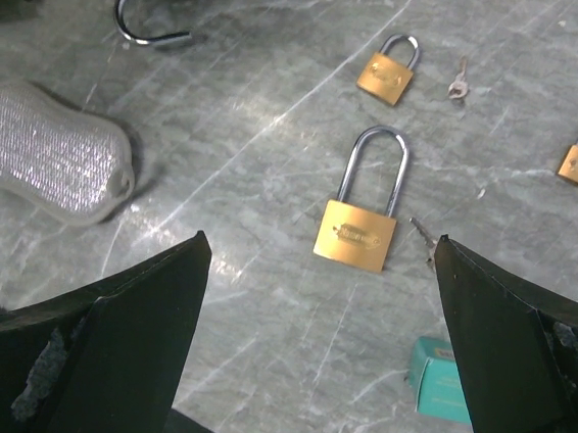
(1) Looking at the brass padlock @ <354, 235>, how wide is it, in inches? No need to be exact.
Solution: 2 in
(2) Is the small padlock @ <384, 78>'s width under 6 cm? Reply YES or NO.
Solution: YES
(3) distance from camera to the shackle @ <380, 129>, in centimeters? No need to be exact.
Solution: 32 cm
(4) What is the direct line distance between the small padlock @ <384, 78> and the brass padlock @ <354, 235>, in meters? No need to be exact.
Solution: 0.13 m
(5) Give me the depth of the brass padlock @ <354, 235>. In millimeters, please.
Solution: 314 mm
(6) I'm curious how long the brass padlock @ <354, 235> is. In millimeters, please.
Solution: 114 mm
